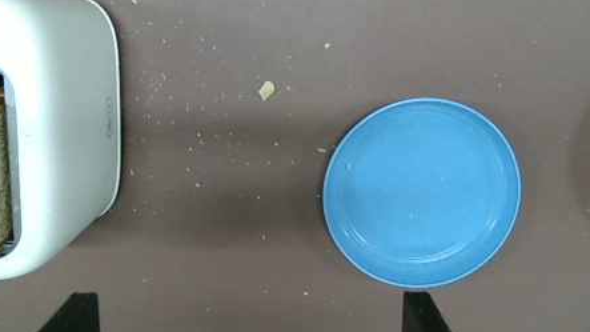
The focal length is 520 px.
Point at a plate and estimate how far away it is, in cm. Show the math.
Pixel: (421, 190)
Opposite edges: (324, 194), (520, 194)
Size in the image = 520 - 324 = 196 px
Actual size ≈ 19.8 cm
Depth = focal length * actual size / size in the image = 520 * 19.8 / 196 = 52.5 cm
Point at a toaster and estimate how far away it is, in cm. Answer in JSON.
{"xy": [33, 39], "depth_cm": 36.5}
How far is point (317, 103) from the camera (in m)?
0.527
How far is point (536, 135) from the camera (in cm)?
53.0
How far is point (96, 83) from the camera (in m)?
0.456
